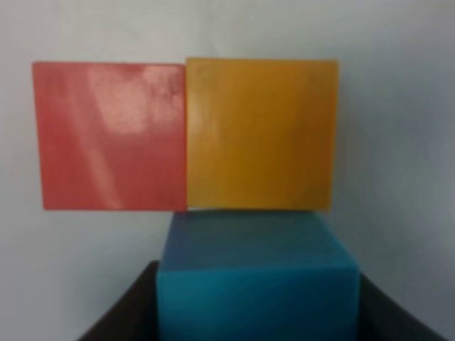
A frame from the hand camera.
**Question:** Does the red cube at 112,135 measure less than 22 millimeters from side to side?
**Answer:** No.

**Question:** Depth estimate for the orange cube at 261,133, please. (Unit: millimeters)
**Answer:** 121

**Question:** camera to the light blue cube at 256,274 distance pls
(Unit: millimeters)
**Answer:** 101

